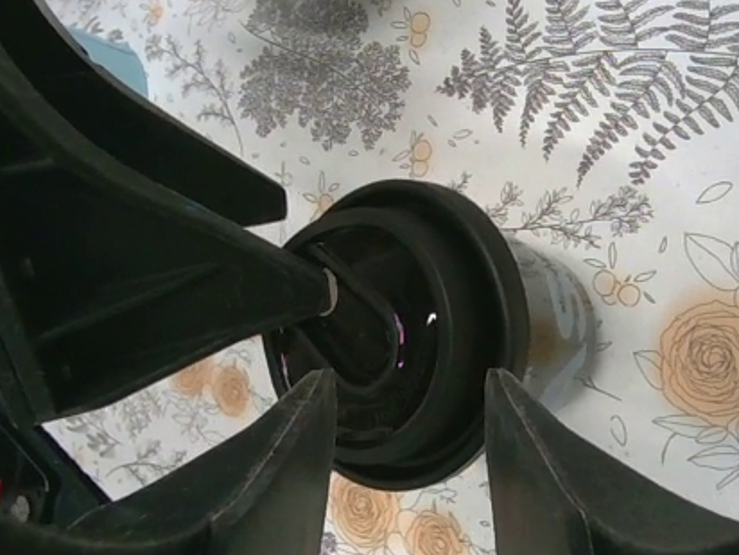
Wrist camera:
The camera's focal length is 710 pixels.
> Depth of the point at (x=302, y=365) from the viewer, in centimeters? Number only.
21.2
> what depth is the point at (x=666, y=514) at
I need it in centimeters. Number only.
7.2
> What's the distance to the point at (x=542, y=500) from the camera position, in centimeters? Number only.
8.1
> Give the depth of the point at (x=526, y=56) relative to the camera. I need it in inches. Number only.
11.4
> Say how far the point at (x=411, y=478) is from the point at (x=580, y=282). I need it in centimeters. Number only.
11.7
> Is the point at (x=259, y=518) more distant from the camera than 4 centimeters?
yes
